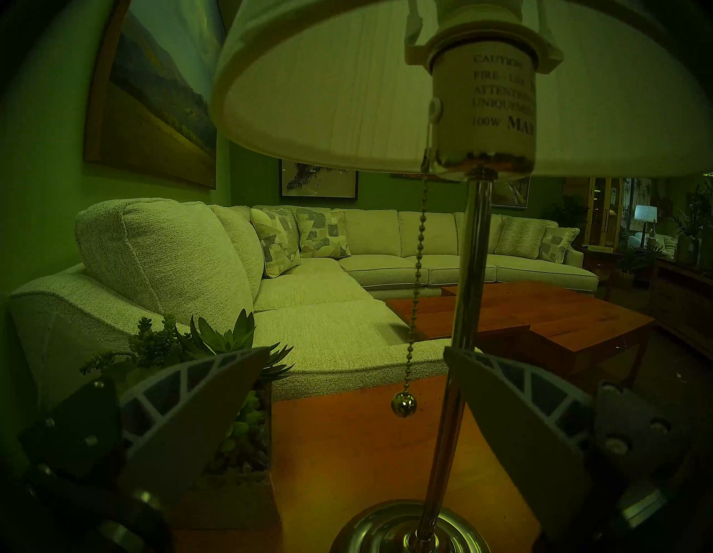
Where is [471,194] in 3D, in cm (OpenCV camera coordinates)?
(5.2, -3.6, 11.8)

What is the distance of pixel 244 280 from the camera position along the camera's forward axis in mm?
940

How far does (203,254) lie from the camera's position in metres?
0.609

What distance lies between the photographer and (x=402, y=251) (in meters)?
2.564

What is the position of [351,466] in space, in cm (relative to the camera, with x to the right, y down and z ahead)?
(-0.4, 23.7, 31.4)

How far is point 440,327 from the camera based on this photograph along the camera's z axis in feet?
2.392

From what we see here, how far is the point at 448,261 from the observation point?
2.344 metres

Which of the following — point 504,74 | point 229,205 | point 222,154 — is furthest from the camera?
point 229,205

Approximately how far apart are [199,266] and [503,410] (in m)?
0.628

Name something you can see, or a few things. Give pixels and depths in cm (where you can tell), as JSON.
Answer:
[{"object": "string", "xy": [420, 246]}, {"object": "small ball", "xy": [403, 405], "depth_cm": 13.9}]

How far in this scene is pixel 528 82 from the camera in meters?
0.091

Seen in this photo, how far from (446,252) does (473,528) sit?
2.621m

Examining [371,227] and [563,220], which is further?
[563,220]

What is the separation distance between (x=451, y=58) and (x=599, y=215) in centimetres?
461.6

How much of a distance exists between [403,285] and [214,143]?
1675mm

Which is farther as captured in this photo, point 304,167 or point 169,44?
point 304,167

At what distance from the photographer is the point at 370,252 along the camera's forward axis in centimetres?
245.0

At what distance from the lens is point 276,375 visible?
33.6cm
